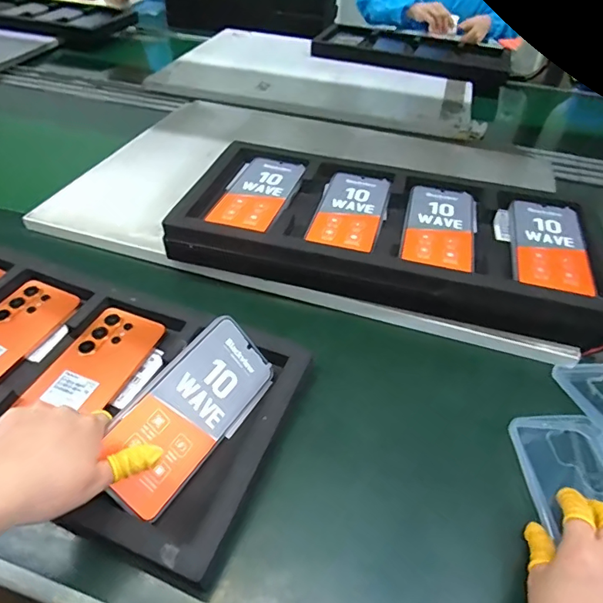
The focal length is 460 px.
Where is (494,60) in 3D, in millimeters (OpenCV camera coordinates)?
(477, -596, 1142)

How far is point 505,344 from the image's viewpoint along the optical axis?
49.4 centimetres

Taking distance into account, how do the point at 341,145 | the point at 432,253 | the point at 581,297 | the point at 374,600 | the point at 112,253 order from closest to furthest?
the point at 374,600 → the point at 581,297 → the point at 432,253 → the point at 112,253 → the point at 341,145

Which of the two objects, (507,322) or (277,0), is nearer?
(507,322)

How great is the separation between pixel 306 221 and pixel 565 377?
1.078ft

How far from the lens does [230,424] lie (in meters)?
0.41

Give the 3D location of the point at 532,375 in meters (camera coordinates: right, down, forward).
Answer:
(0.238, 0.077, 0.477)

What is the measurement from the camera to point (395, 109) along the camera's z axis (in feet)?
3.10

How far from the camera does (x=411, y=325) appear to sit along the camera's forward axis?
52.0 centimetres

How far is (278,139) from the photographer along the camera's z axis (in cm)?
81.5

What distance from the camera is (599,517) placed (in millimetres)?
329

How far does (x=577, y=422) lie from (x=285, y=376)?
0.28 metres

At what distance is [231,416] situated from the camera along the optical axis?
0.42m

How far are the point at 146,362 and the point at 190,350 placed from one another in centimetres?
8.7

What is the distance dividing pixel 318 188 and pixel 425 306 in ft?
0.70

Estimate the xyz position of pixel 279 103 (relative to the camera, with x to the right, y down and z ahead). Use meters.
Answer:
(-0.046, -0.413, 0.964)

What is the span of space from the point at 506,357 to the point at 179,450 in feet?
1.13

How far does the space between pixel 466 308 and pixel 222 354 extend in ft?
0.85

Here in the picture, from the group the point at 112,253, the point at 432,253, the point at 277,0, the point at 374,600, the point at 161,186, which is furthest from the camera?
the point at 277,0

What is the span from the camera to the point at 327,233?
52.1cm

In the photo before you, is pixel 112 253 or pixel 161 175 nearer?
pixel 112 253

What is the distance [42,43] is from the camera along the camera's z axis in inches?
47.29

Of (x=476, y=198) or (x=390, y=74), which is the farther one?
(x=390, y=74)
